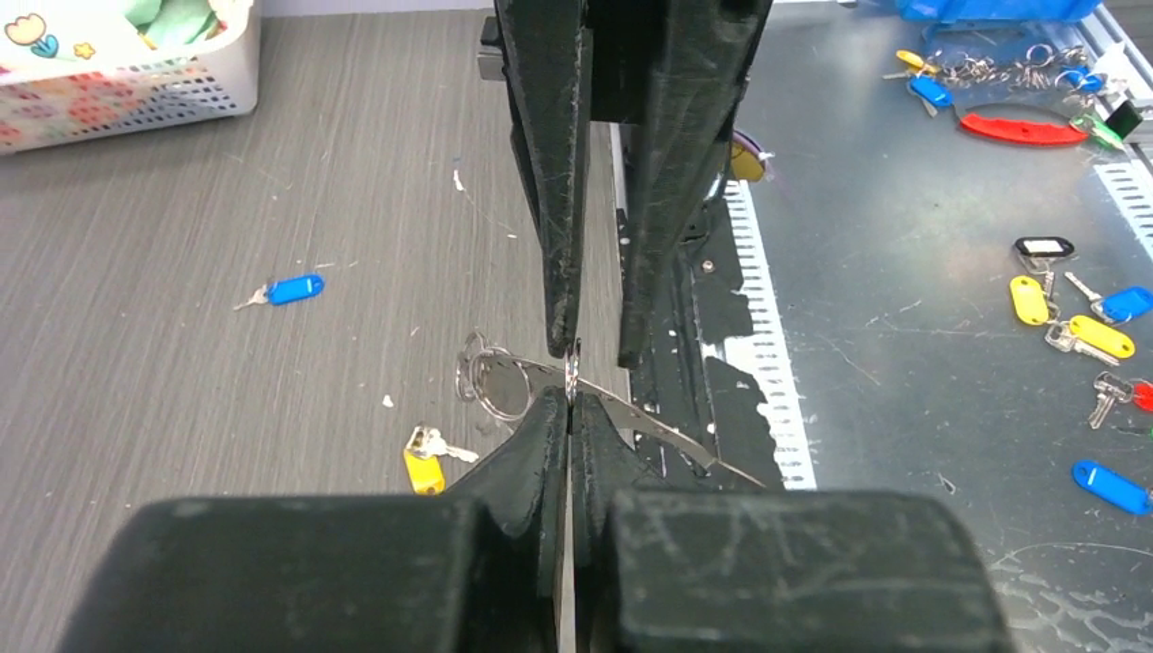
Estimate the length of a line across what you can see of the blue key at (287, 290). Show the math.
Actual size ~ 4.9 cm
Endpoints: (267, 296), (322, 282)
Apparent size = sqrt((322 - 267)**2 + (296 - 282)**2) = 57 px
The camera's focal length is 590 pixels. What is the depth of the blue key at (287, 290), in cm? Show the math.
Depth = focal length * actual size / apparent size = 590 * 4.9 / 57 = 50.7 cm
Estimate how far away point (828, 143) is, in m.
0.587
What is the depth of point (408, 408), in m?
0.459
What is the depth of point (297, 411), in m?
0.460
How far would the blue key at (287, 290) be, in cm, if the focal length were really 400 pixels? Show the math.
Depth = focal length * actual size / apparent size = 400 * 4.9 / 57 = 34.4 cm
